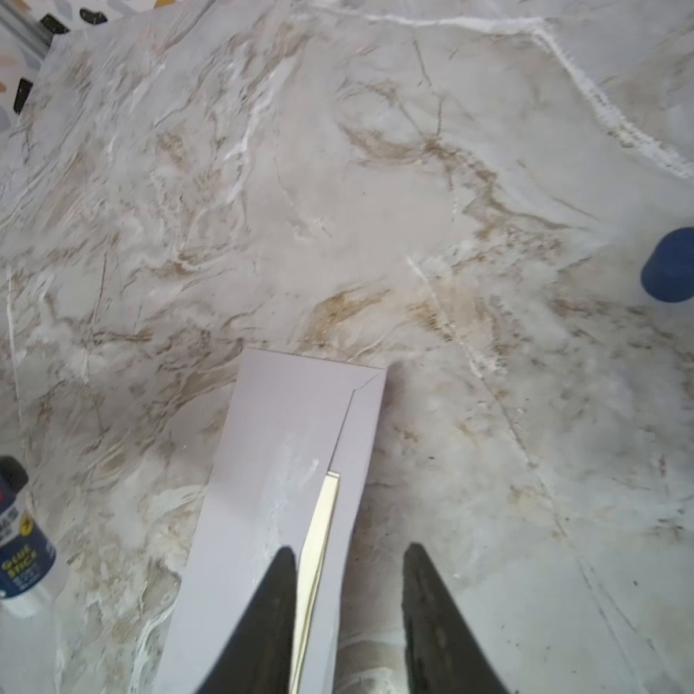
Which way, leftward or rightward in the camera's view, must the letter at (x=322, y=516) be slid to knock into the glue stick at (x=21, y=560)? Leftward.
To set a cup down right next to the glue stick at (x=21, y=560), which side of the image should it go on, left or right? Left.
